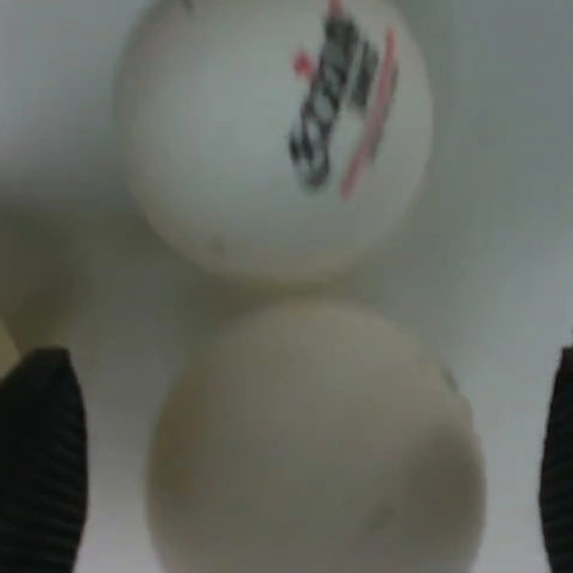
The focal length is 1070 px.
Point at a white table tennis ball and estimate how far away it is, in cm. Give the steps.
Position in the image: (274, 119)
Edges: (115, 118), (432, 118)
Size in pixels = 432 - 115 = 317 px
Real size ≈ 3.8 cm
Distance = focal length × real size / size in pixels = 1070 × 3.8 / 317 = 12.8 cm
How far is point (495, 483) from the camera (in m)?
0.147
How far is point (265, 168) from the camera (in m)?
0.118
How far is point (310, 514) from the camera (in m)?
0.112
